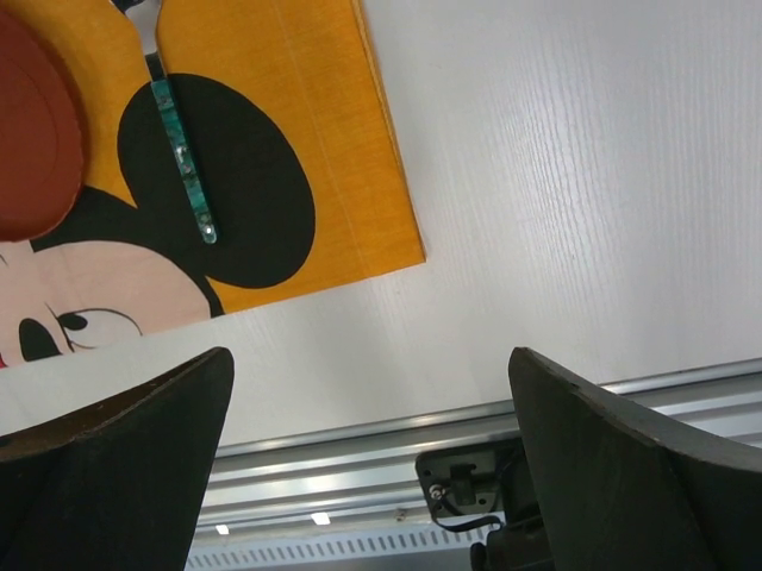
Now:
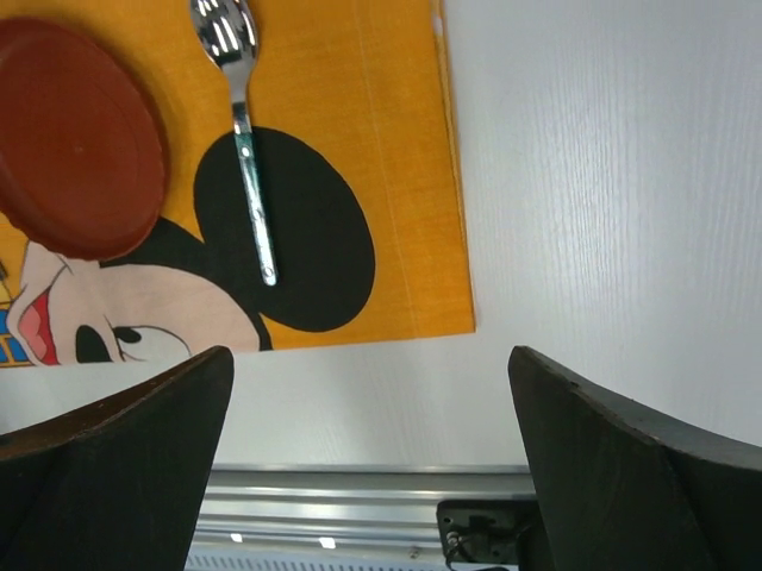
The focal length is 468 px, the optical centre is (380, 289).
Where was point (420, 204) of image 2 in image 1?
[349, 131]
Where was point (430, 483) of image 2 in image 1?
[407, 438]
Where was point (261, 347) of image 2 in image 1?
[212, 314]
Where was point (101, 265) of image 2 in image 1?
[34, 249]
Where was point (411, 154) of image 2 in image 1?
[332, 79]
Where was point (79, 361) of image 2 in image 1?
[26, 359]
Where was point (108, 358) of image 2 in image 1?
[57, 351]
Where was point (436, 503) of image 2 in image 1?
[414, 458]
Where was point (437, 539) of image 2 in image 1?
[421, 496]
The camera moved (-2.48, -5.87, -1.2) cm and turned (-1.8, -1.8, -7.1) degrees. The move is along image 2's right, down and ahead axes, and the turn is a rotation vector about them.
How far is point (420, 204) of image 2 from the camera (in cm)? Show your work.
In image 1: (349, 131)
Lens distortion: small
Corrected for the turn = (349, 131) rotated by (1.8, 1.8, 7.1) degrees = (384, 113)
Disparity in y = 113 - 204 = -91 px
Pixels from centre = 113 - 289 = -176 px
Depth = (focal length * move down - pixels from centre * move ahead) / disparity = (468 * (-5.87) - (-176) * (-1.2)) / (-91) = (-2747.16 - 211.2) / (-91) = -2958.36 / (-91) = 32.5 cm
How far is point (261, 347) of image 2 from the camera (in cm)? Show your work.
In image 1: (212, 314)
Lens distortion: small
Corrected for the turn = (212, 314) rotated by (1.8, 1.8, 7.1) degrees = (228, 279)
Disparity in y = 279 - 347 = -68 px
Pixels from centre = 279 - 289 = -10 px
Depth = (focal length * move down - pixels from centre * move ahead) / disparity = (468 * (-5.87) - (-10) * (-1.2)) / (-68) = (-2747.16 - 12) / (-68) = -2759.16 / (-68) = 40.6 cm
